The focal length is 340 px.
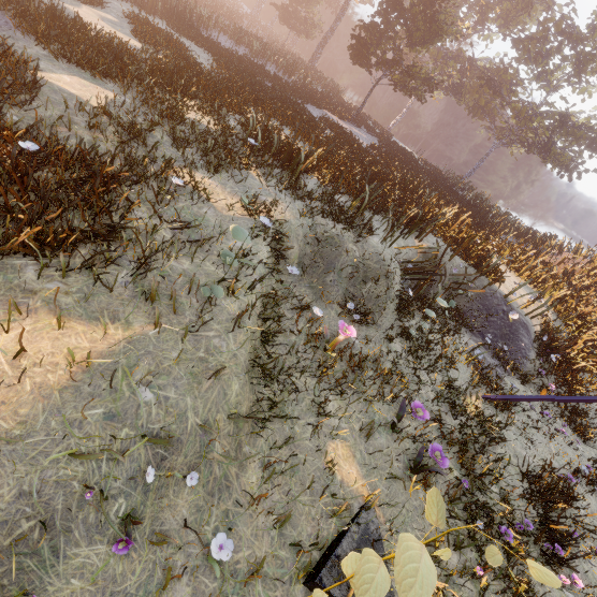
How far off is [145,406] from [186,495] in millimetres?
1098

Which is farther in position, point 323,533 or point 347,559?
point 323,533

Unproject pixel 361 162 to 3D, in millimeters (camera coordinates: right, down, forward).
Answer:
(2755, -6046, 15068)

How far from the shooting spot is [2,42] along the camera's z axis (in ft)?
19.7

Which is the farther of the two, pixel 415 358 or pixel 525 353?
pixel 525 353

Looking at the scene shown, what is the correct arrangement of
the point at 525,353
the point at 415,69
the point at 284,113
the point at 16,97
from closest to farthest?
1. the point at 16,97
2. the point at 525,353
3. the point at 284,113
4. the point at 415,69

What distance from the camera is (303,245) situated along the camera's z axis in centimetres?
796

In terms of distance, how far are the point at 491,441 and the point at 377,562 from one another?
213 inches

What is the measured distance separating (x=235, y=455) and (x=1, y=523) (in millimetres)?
2138

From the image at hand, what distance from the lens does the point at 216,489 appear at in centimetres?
373

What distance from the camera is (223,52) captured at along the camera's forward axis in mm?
17519

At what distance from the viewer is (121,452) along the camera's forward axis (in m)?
2.86

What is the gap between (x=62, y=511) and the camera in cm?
257

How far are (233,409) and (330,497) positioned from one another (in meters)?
1.97

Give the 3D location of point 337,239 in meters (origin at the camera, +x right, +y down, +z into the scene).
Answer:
(0.94, -1.45, 8.40)

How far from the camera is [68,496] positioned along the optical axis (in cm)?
259

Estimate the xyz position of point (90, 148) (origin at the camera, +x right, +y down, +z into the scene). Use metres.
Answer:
(-3.42, -2.47, 5.37)

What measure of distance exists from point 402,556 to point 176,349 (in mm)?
2587

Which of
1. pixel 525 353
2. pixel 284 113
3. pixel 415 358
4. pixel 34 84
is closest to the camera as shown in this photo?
pixel 34 84

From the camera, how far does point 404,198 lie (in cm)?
1455

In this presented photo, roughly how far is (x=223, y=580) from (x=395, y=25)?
27.8 m

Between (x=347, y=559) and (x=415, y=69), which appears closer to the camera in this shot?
(x=347, y=559)

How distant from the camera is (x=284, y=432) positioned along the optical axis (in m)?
4.96
